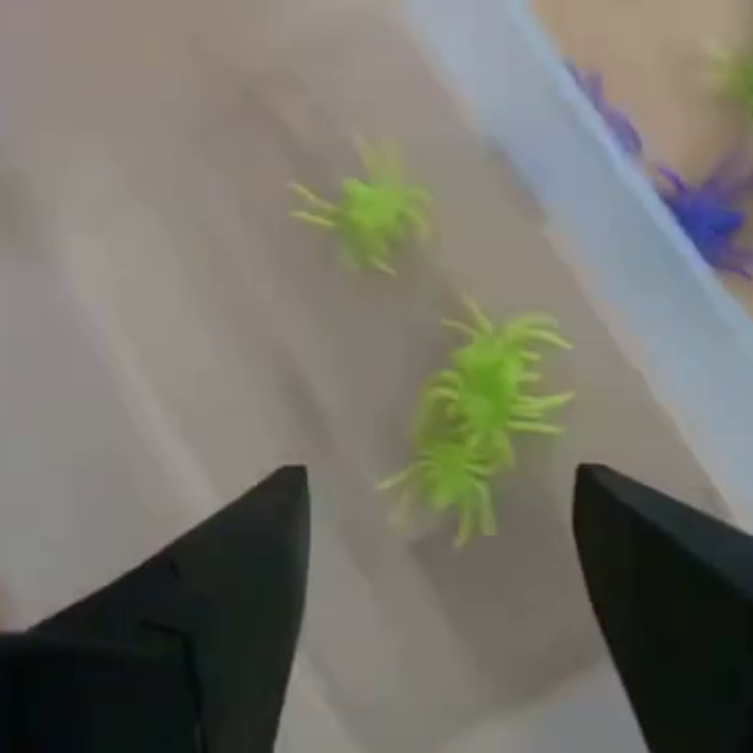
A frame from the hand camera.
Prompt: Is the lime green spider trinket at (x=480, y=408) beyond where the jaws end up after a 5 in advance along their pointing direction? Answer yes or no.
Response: no

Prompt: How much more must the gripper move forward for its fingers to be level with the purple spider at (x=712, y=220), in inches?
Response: That'd be 2.2 in.

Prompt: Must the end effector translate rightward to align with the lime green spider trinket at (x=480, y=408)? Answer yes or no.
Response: yes

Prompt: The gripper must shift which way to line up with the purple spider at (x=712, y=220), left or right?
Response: For the purple spider at (x=712, y=220), it's right.

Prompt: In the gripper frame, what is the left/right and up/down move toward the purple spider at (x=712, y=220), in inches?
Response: The gripper should go 2.4 in right and 1.4 in up.

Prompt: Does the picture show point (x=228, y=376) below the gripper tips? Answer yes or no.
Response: No.

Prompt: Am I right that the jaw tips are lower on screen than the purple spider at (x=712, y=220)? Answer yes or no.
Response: Yes.

